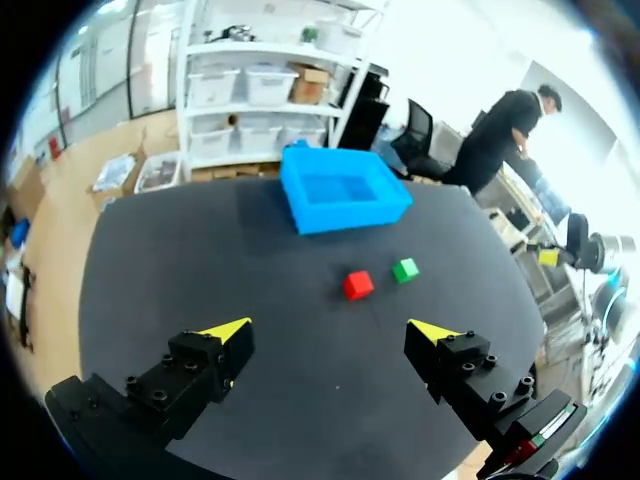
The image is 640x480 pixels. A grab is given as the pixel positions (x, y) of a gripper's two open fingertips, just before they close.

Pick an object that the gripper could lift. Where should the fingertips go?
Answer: [[399, 259], [407, 288]]

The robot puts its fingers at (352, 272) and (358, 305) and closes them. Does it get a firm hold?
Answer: Yes

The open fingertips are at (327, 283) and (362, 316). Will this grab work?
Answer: No

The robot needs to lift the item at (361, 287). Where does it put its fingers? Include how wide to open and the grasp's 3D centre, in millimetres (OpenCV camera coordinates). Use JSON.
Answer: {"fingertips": [[332, 289], [373, 280]], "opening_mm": 72, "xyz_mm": [38, 62, 318]}

